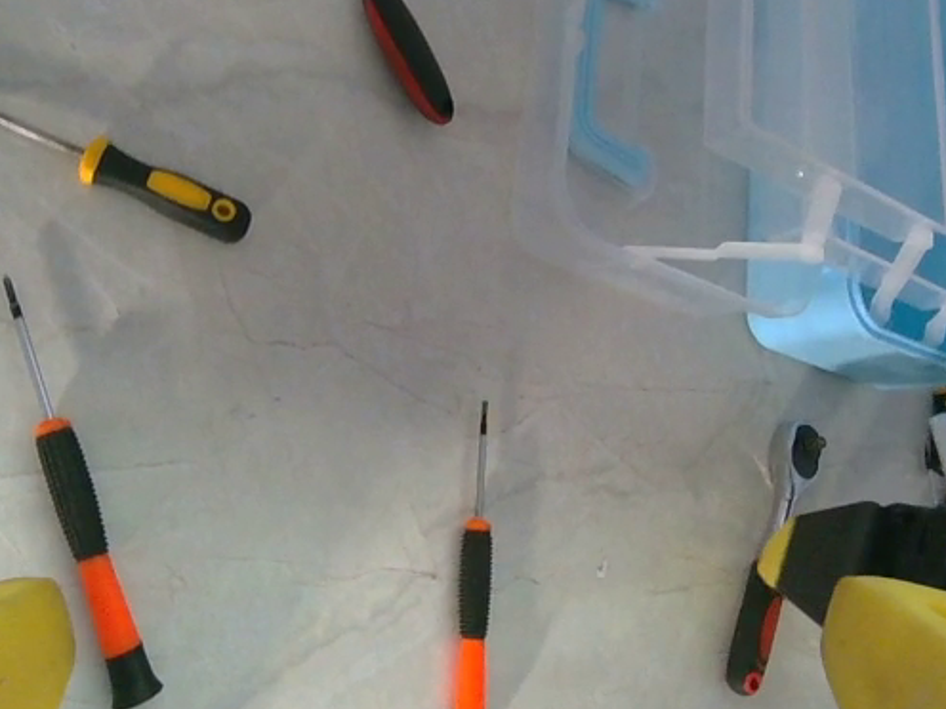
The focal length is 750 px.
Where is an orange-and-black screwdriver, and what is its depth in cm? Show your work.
Position in the image: (132, 677)
Endpoints: (26, 322), (139, 704)
Size in the image = sqrt((139 - 26)^2 + (704 - 322)^2) = 398 px
Physical size ≈ 13.0 cm
Distance from the camera = focal length * physical size / size in the image = 750 * 13.0 / 398 = 24.5 cm
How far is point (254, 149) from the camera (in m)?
0.300
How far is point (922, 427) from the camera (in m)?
0.493
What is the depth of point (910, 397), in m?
0.493
